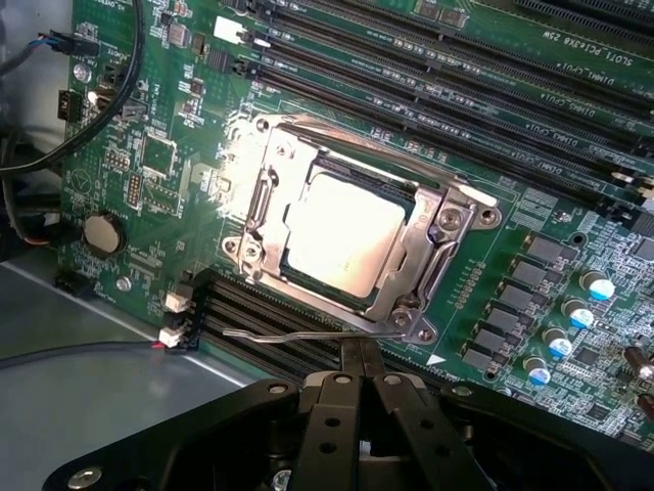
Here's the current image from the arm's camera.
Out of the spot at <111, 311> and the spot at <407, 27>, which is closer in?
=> the spot at <407, 27>
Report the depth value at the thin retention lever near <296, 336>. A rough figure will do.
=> approximately 19 centimetres
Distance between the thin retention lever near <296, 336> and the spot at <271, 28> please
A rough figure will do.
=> approximately 13 centimetres
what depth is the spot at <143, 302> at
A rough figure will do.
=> approximately 21 centimetres
